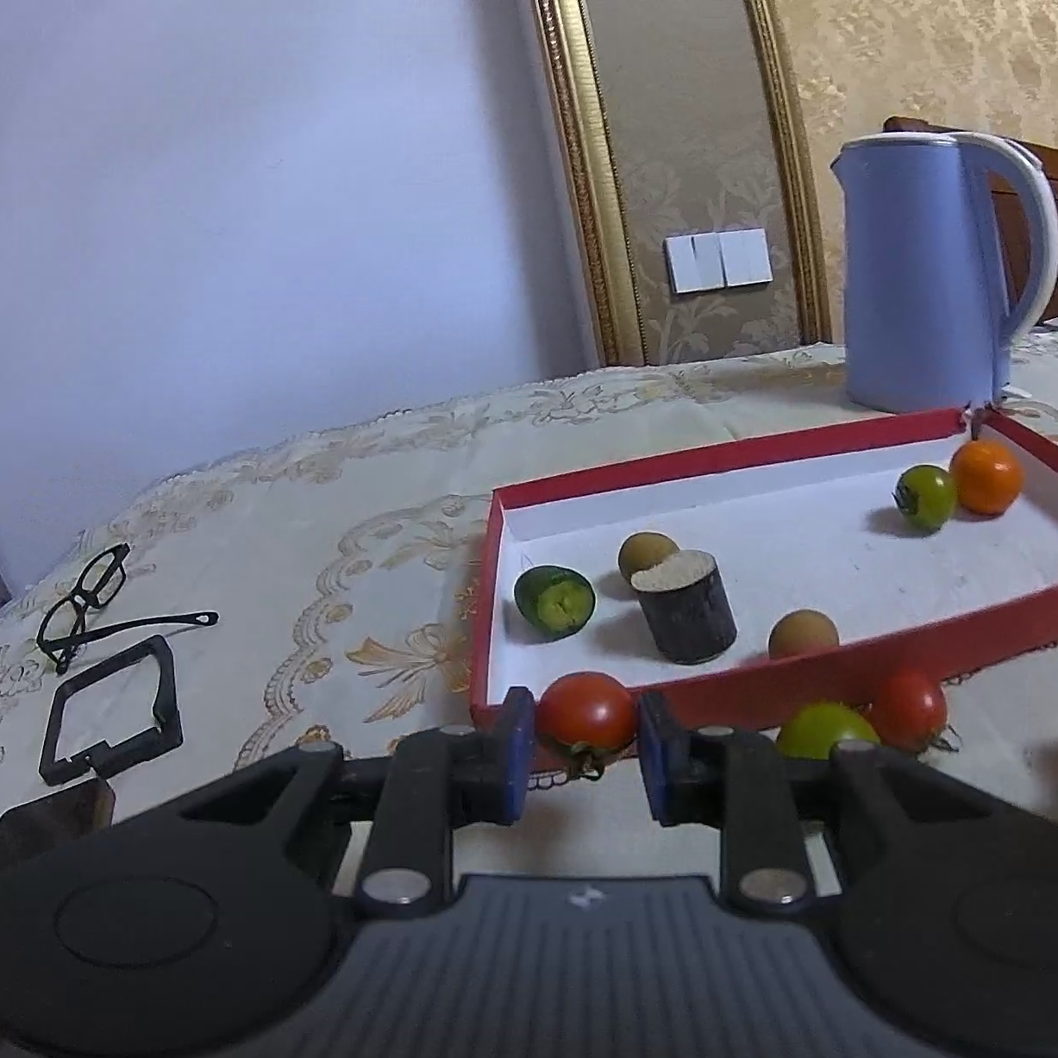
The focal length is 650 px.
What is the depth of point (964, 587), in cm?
25.7
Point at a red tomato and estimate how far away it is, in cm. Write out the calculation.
Location: (583, 710)
Endpoints: (584, 749), (589, 671)
Apparent size = √((589 − 584)² + (749 − 671)²) = 78 px
Actual size ≈ 1.8 cm
Depth = focal length × actual size / apparent size = 650 × 1.8 / 78 = 15.0 cm
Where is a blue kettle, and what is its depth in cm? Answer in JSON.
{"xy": [932, 328], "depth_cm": 42.4}
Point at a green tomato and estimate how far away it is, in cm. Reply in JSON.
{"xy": [928, 496], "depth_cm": 29.0}
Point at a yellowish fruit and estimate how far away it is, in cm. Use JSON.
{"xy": [803, 632], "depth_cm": 21.8}
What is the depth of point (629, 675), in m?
0.250
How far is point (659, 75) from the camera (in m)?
0.782
